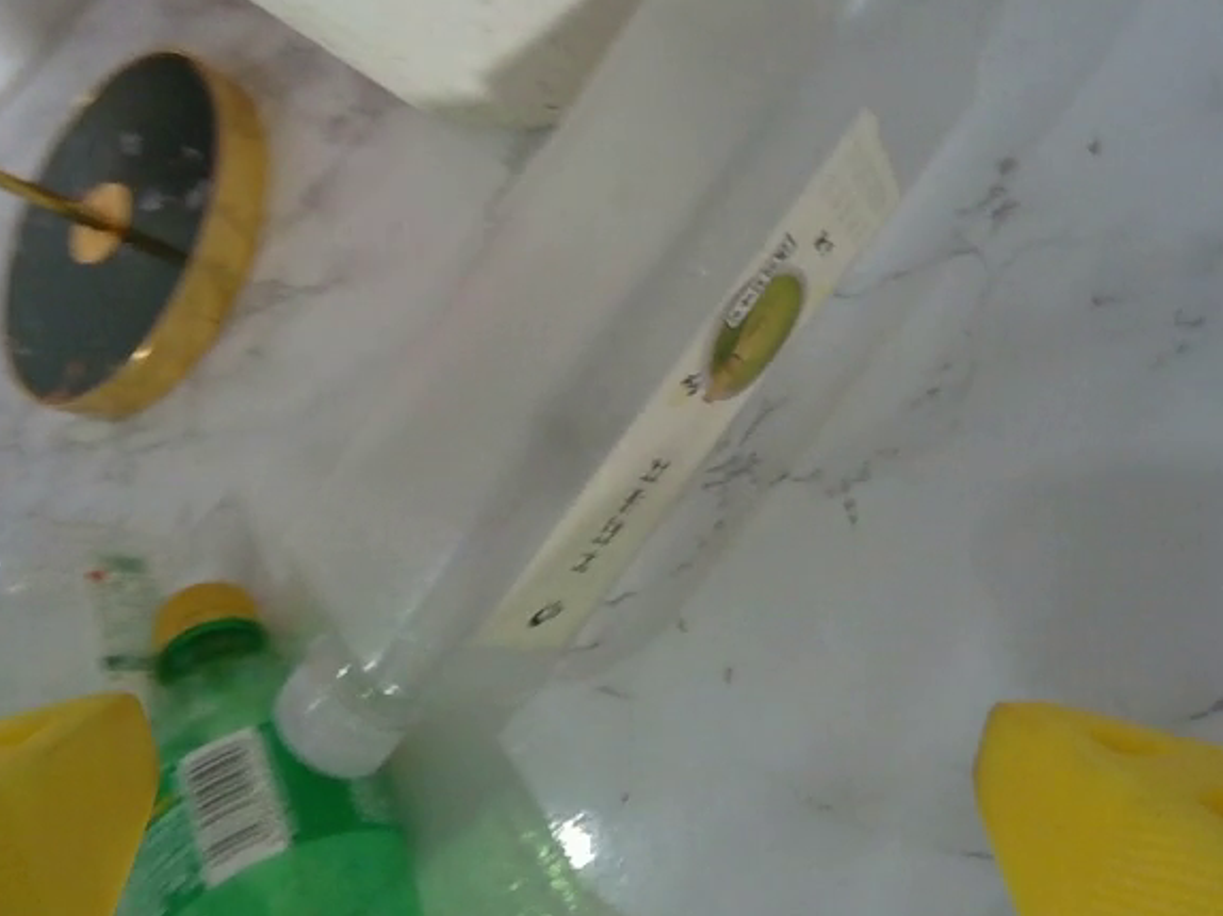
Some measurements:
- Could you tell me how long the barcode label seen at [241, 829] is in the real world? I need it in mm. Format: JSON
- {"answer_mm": 29}
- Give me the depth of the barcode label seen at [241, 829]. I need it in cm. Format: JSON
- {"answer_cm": 17.8}
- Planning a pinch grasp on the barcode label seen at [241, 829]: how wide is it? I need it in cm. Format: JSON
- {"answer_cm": 1.9}
